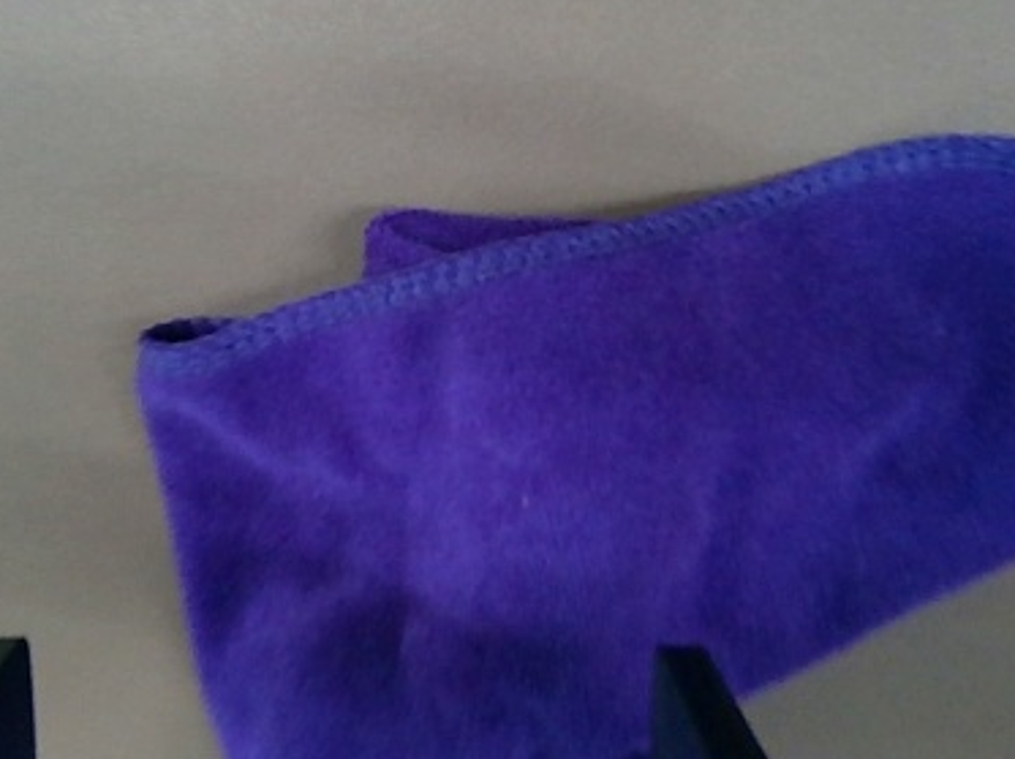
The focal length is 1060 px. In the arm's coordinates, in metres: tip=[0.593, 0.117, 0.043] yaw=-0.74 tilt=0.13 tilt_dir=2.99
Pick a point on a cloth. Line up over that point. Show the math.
Cloth: at (635, 499)
Spot straight below the gripper: (380, 579)
Error right in the image ≈ 0.045 m
Error up in the image ≈ 0.017 m
Image right, in the arm's axes = (cos(yaw), sin(yaw)) = (cos(-0.74), sin(-0.74)) = (0.738, -0.674)
Image up, in the arm's axes = (-sin(yaw), cos(yaw)) = (0.674, 0.738)
Move = error right × image right + error up × image up = 0.045 × (0.738, -0.674) + 0.017 × (0.674, 0.738) = (0.045, -0.018) m
Goal = tip + move = (0.593, 0.117) + (0.045, -0.018) = (0.638, 0.099) m
Length of the move = √(0.045² + (-0.018)²) = 0.048 m
Already lined up (within 0.02 m)? 0.048 ≥ 0.02, so no
